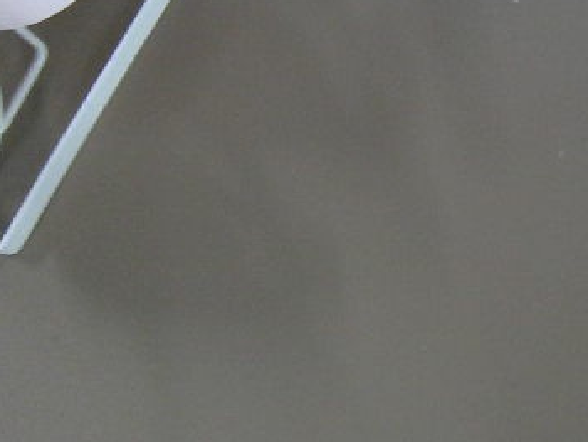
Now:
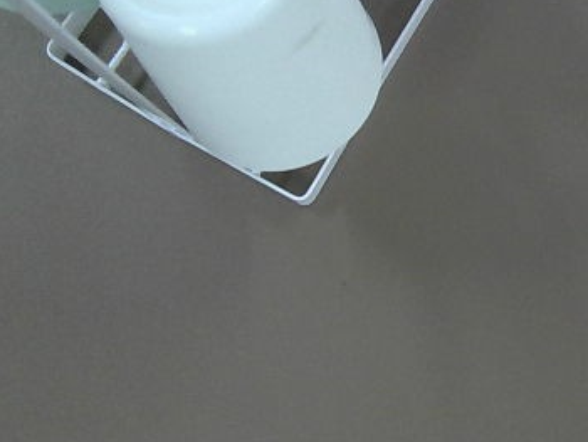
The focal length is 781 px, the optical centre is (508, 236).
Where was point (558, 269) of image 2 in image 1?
[290, 322]
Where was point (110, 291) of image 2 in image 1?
out of view
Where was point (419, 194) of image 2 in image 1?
[135, 241]
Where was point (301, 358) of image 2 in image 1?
[1, 423]
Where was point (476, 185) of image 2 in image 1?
[200, 231]
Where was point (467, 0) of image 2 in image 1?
[195, 27]
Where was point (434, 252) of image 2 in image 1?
[151, 306]
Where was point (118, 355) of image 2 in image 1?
out of view
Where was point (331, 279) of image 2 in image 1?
[36, 337]
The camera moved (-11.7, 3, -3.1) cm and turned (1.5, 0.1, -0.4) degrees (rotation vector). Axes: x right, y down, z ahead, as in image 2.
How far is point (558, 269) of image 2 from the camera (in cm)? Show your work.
Same point in image 1: (290, 322)
Lens distortion: small
Corrected for the turn = (290, 322) rotated by (-1.5, -0.1, 0.4) degrees = (287, 341)
Parallax in x = 287 - 558 = -271 px
Pixels from centre = 287 - 508 = -221 px
Depth = (focal length * move right - pixels from centre * move ahead) / parallax = (781 * (-11.7) - (-221) * (-3.1)) / (-271) = (-9137.7 - 685.1) / (-271) = -9822.8 / (-271) = 36.2 cm
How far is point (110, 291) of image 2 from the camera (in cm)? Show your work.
Same point in image 1: out of view, so can't triangulate
Depth ≈ 34.4 cm
